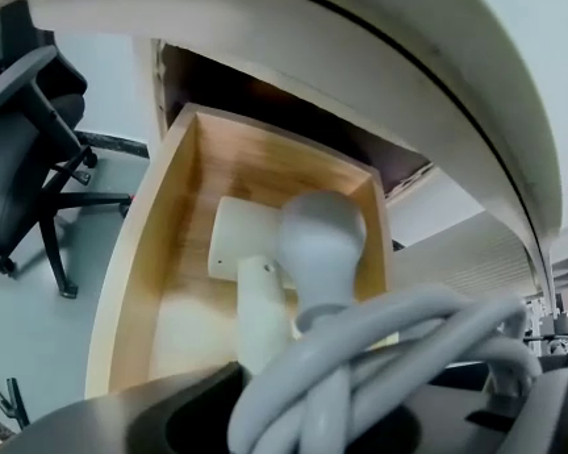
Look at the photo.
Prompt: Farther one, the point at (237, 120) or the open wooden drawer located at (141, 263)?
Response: point at (237, 120)

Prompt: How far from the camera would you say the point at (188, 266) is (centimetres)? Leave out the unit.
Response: 19.7

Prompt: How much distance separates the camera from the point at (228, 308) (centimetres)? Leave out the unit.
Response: 19.4

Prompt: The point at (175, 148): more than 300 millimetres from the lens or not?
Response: No

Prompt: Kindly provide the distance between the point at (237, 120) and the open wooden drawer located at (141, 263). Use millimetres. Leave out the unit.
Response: 151

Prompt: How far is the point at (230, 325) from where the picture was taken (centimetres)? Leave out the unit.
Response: 18.6

